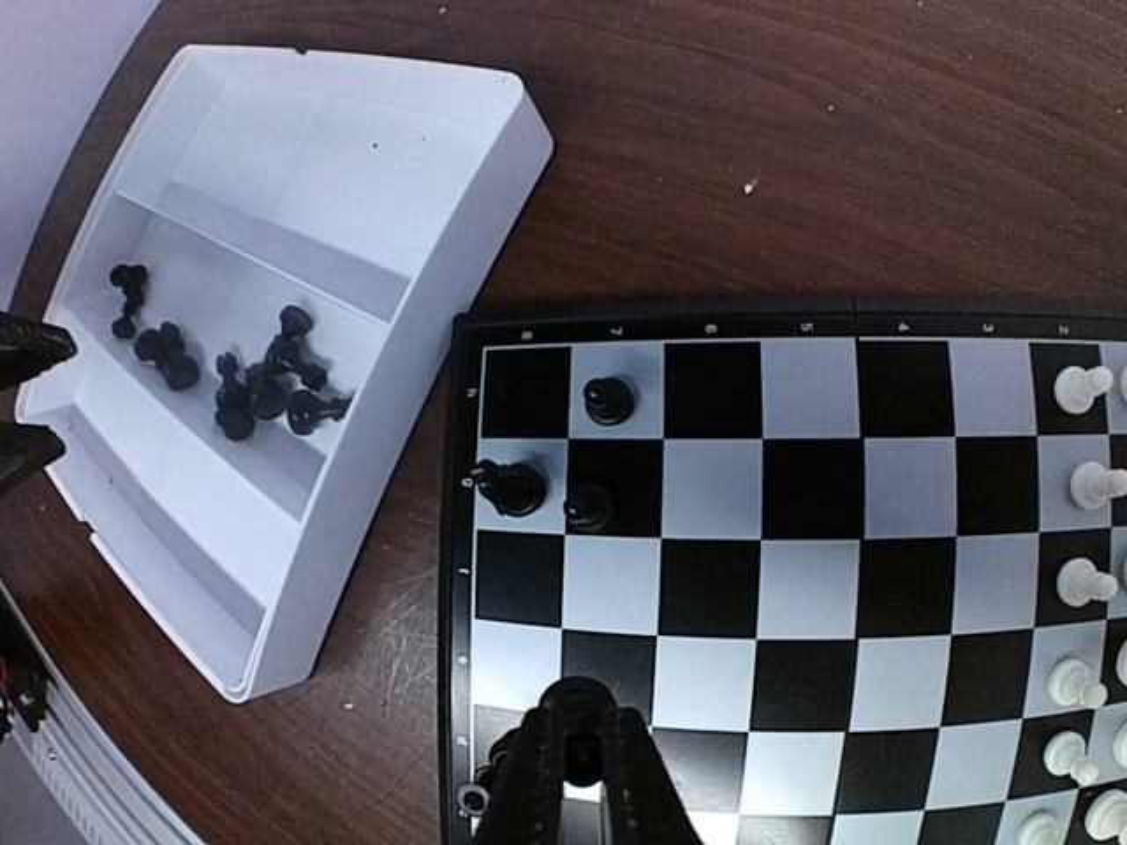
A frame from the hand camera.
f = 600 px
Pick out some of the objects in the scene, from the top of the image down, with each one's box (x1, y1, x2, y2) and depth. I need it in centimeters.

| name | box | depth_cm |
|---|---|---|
| white plastic tray | [18, 46, 551, 702] | 25.2 |
| chessboard | [440, 299, 1127, 845] | 17.1 |
| white chess piece | [1053, 366, 1115, 415] | 14.8 |

